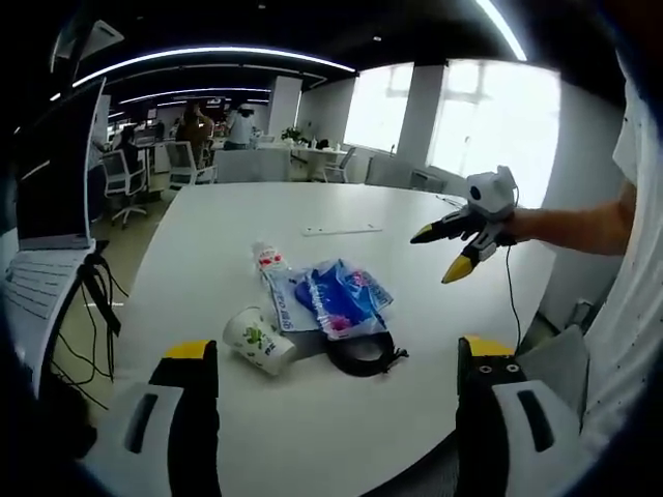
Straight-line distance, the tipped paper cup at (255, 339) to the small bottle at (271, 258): 0.183 m.
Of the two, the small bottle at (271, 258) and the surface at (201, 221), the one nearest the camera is the small bottle at (271, 258).
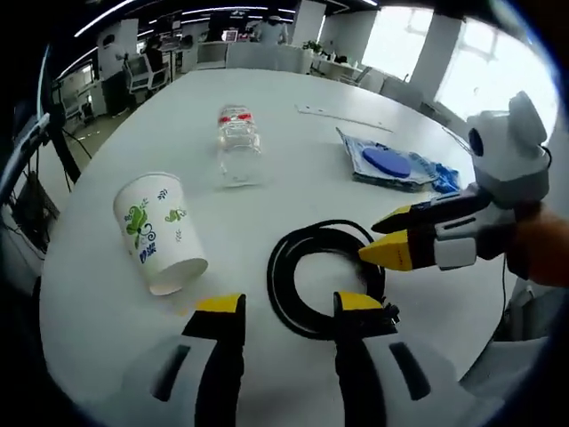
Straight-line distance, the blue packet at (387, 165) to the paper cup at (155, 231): 0.329 m.
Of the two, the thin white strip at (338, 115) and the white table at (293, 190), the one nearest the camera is the white table.
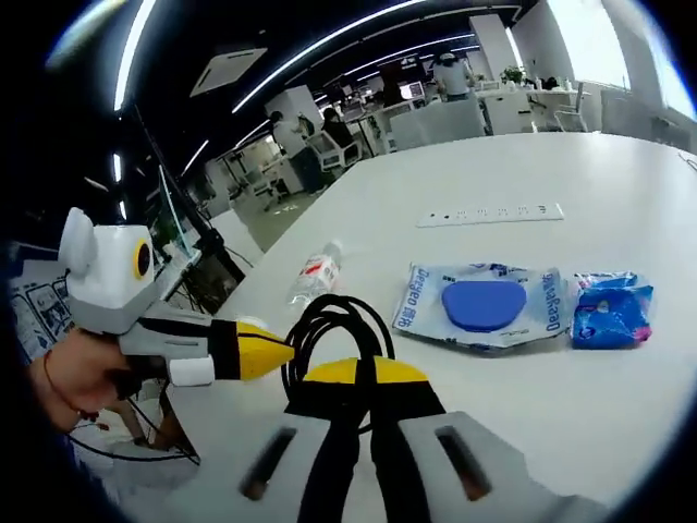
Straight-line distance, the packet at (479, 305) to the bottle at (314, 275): 0.252 m.
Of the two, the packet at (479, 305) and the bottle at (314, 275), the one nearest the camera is the packet.
